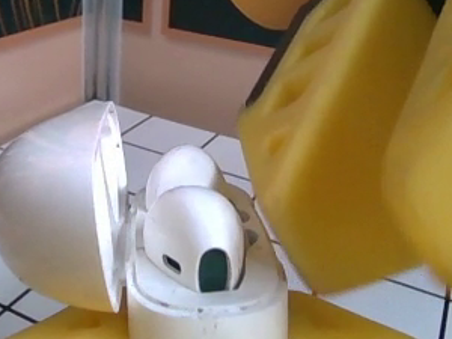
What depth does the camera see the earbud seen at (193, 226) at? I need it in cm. 7.2
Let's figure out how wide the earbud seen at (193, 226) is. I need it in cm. 1.3
